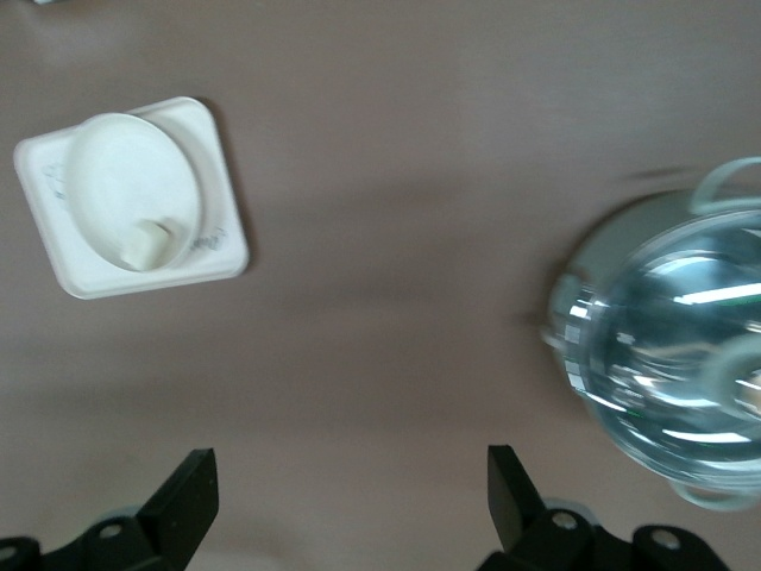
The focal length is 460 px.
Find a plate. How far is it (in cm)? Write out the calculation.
Location: (113, 179)
Edges: (111, 113), (152, 268)
Size in the image = √((152 − 111)² + (268 − 113)²) = 160 px
Physical size ≈ 20.0 cm
Depth = focal length × physical size / size in the image = 460 × 20.0 / 160 = 57.5 cm
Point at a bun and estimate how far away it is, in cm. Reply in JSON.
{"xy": [149, 245], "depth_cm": 61.0}
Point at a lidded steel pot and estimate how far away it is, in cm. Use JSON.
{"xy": [665, 357], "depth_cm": 45.4}
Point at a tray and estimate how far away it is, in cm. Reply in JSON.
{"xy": [220, 179], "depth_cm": 56.6}
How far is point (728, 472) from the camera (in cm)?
39.7
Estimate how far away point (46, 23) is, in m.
0.566
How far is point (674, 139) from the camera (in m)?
0.443
